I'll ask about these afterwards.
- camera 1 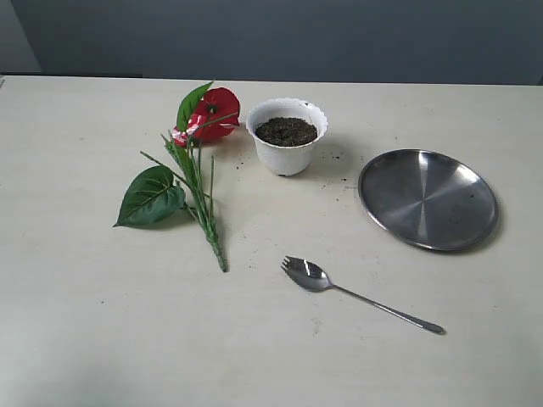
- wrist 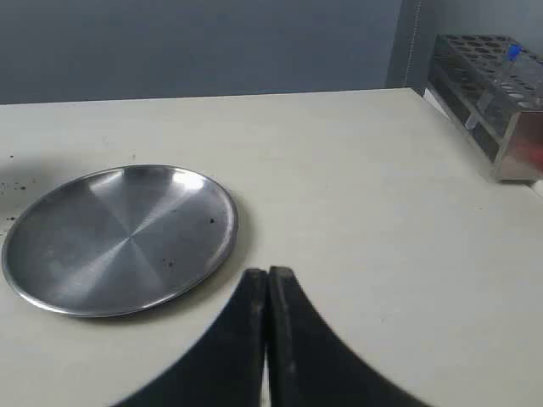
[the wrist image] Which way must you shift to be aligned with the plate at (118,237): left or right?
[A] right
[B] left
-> [B]
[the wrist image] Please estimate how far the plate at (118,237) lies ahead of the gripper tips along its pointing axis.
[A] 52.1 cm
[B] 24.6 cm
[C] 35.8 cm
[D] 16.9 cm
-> [B]
